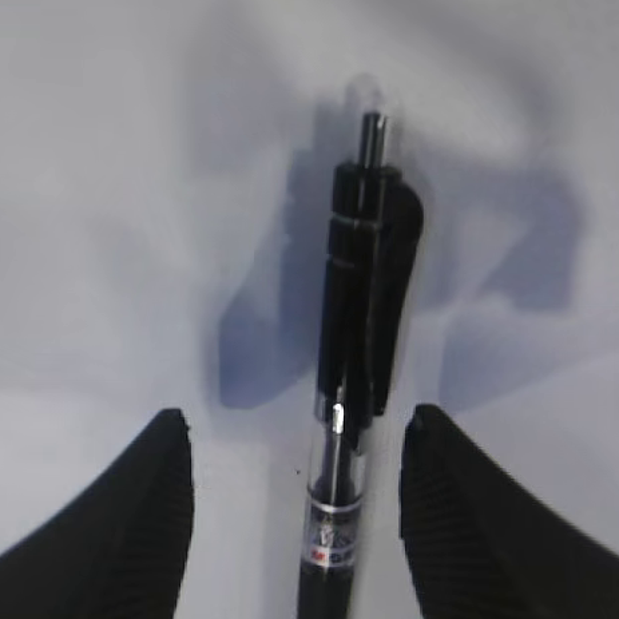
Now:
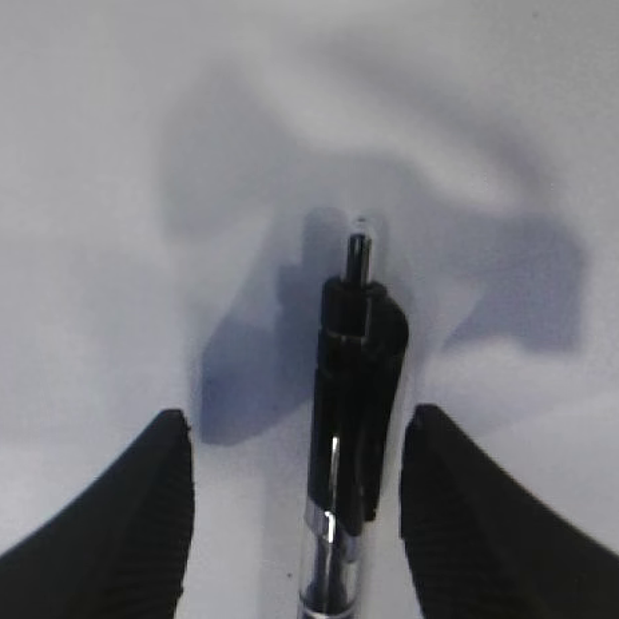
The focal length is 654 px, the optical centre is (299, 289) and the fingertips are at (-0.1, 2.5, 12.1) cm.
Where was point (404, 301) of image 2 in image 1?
[419, 187]
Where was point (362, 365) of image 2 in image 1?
[375, 252]
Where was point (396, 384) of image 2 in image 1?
[409, 273]
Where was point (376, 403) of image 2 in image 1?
[387, 291]
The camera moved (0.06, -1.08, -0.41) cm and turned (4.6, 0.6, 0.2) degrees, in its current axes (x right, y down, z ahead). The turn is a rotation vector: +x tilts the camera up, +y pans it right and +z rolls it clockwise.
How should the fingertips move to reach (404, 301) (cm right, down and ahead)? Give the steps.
Match in image 1: (419, 187)
Lens distortion: small
With the camera's turn undone = (419, 187) rotated by (-4.6, -0.6, -0.2) degrees = (411, 240)
Parallax in y = 240 - 301 = -61 px
Pixels from centre = 240 - 289 = -49 px
Depth = (focal length * move down - pixels from centre * move ahead) / parallax = (654 * (-1.08) - (-49) * (-0.41)) / (-61) = (-706.32 - 20.09) / (-61) = -726.41 / (-61) = 11.9 cm
Right of the camera = (x - centre x) * depth / focal length = (404 - 299) * 11.9 / 654 = 1.9 cm
Down from the camera = (y - centre y) * depth / focal length = (301 - 289) * 11.9 / 654 = 0.2 cm
Offset = (right, down, depth) - fingertips = (1.9, 0.2, 11.9) - (-0.1, 2.5, 12.1) = (2.0, -2.3, -0.2) cm
Between the fingers? no
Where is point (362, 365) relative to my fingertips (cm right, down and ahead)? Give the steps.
Match in image 1: (375, 252)
Lens distortion: small
With the camera's turn undone = (375, 252) rotated by (-4.6, -0.6, -0.2) degrees = (368, 304)
Parallax in y = 304 - 365 = -61 px
Pixels from centre = 304 - 289 = 15 px
Depth = (focal length * move down - pixels from centre * move ahead) / parallax = (654 * (-1.08) - 15 * (-0.41)) / (-61) = (-706.32 - (-6.15)) / (-61) = -700.17 / (-61) = 11.5 cm
Right of the camera = (x - centre x) * depth / focal length = (362 - 299) * 11.5 / 654 = 1.1 cm
Down from the camera = (y - centre y) * depth / focal length = (365 - 289) * 11.5 / 654 = 1.3 cm
Offset = (right, down, depth) - fingertips = (1.1, 1.3, 11.5) - (-0.1, 2.5, 12.1) = (1.2, -1.2, -0.6) cm
Between the fingers? maybe
